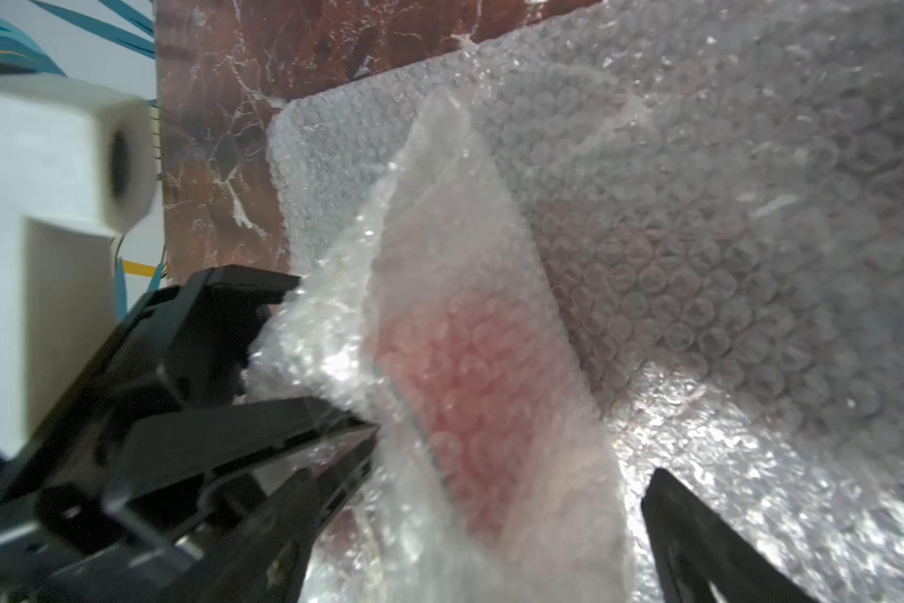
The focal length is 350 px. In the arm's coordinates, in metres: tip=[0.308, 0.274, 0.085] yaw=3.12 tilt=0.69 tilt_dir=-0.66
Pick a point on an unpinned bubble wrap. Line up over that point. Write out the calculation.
Unpinned bubble wrap: pixel (734, 140)
Spot straight below the gripper: (572, 399)
Offset right in the picture ≈ 0.054 m
Offset up in the picture ≈ 0.094 m
Picture right, in the arm's axes = (cos(yaw), sin(yaw)) = (cos(3.12), sin(3.12)) = (-1.000, 0.022)
Picture up, in the arm's axes = (-sin(yaw), cos(yaw)) = (-0.022, -1.000)
Move = offset right × picture right + offset up × picture up = 0.054 × (-1.000, 0.022) + 0.094 × (-0.022, -1.000) = (-0.056, -0.093) m
Target = tip + move = (0.308, 0.274) + (-0.056, -0.093) = (0.252, 0.181) m
Distance to move = √((-0.056)² + (-0.093)²) = 0.109 m
Lined up to begin with (within 0.02 m)? 0.109 ≥ 0.02, so no
